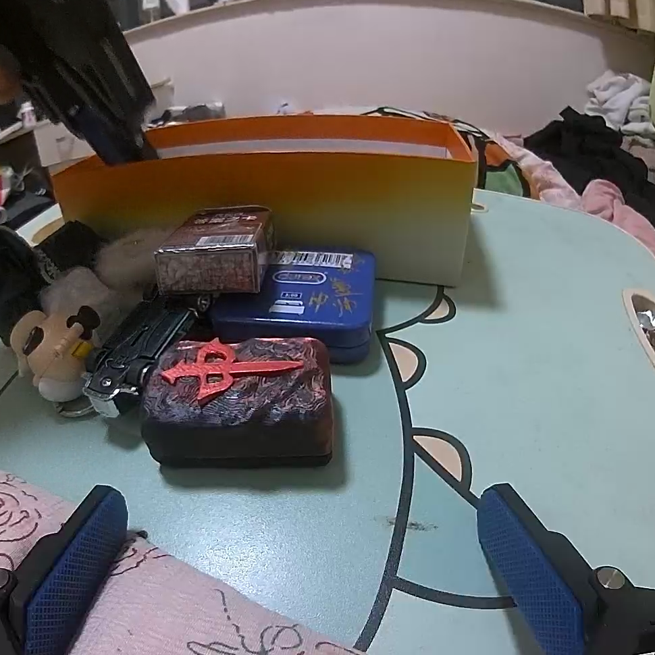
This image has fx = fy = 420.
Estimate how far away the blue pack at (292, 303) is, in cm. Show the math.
Real size ~ 6.1 cm
Opposite edges: (218, 299), (372, 308)
Size in the image = sqrt((372 - 218)**2 + (308 - 299)**2) = 154 px
Distance = focal length * real size / size in the image = 420 * 6.1 / 154 = 16.6 cm
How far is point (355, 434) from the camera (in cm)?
14.1
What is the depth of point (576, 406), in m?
0.141
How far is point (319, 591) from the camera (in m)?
0.101
